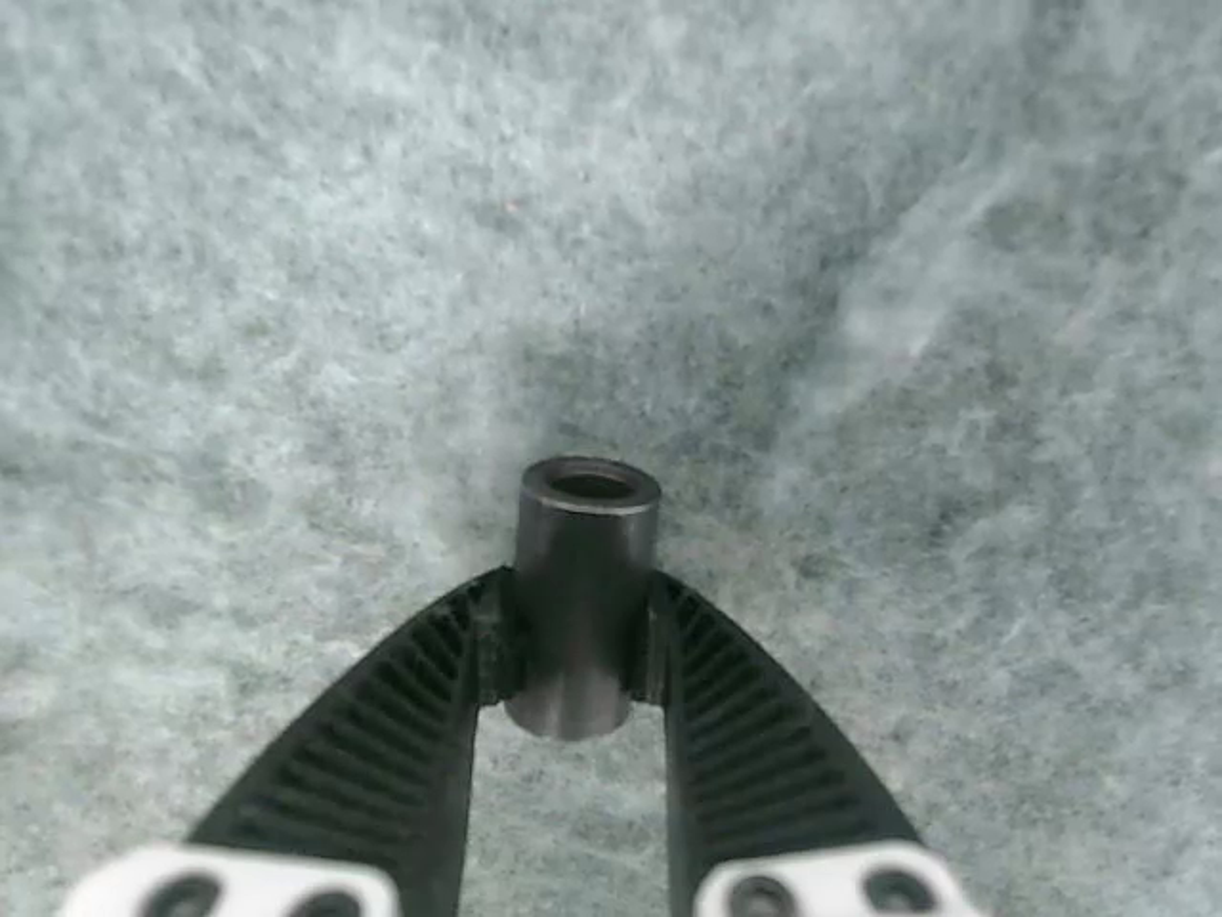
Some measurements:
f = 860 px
How big is the dark sleeve along its longest side?
A) 0.5 centimetres
B) 3.9 centimetres
C) 2.0 centimetres
D) 1.0 centimetres
B) 3.9 centimetres

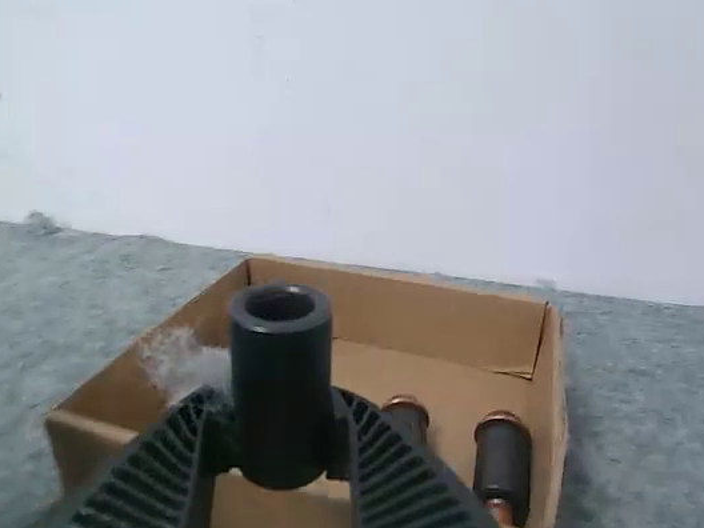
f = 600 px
How big is the smooth black sleeve along its longest side?
A) 3.9 centimetres
B) 5.6 centimetres
A) 3.9 centimetres

